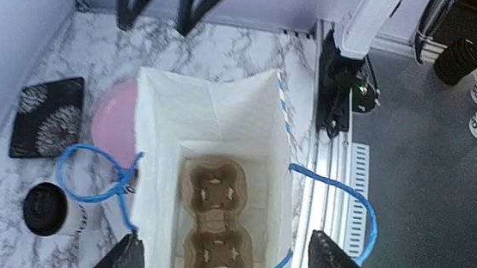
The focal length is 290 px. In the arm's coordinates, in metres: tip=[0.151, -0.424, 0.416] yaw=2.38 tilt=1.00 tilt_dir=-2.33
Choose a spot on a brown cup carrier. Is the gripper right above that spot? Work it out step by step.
Brown cup carrier: pixel (218, 244)
Where the gripper would land: (230, 260)
Gap right in the image: about -0.018 m
Gap up in the image: about 0.028 m
Image right, in the arm's axes = (cos(yaw), sin(yaw)) = (cos(2.38), sin(2.38)) = (-0.724, 0.690)
Image up, in the arm's axes = (-sin(yaw), cos(yaw)) = (-0.690, -0.724)
Move = gap right * image right + gap up * image up = -0.018 * (-0.724, 0.690) + 0.028 * (-0.690, -0.724) = (-0.006, -0.033) m
Target = tip + move = (0.151, -0.424) + (-0.006, -0.033) = (0.145, -0.457) m
Distance to move = sqrt((-0.006)^2 + (-0.033)^2) = 0.034 m
Lined up (within 0.02 m)? 0.034 >= 0.02, so no
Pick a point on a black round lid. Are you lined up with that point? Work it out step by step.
Black round lid: pixel (44, 208)
Where the gripper would land: (230, 260)
Gap right in the image: about -0.284 m
Gap up in the image: about 0.051 m
Image right, in the arm's axes = (cos(yaw), sin(yaw)) = (cos(2.38), sin(2.38)) = (-0.724, 0.690)
Image up, in the arm's axes = (-sin(yaw), cos(yaw)) = (-0.690, -0.724)
Move = gap right * image right + gap up * image up = -0.284 * (-0.724, 0.690) + 0.051 * (-0.690, -0.724) = (0.170, -0.233) m
Target = tip + move = (0.151, -0.424) + (0.170, -0.233) = (0.321, -0.657) m
Distance to move = sqrt(0.170^2 + (-0.233)^2) = 0.288 m
Lined up (within 0.02 m)? 0.288 >= 0.02, so no
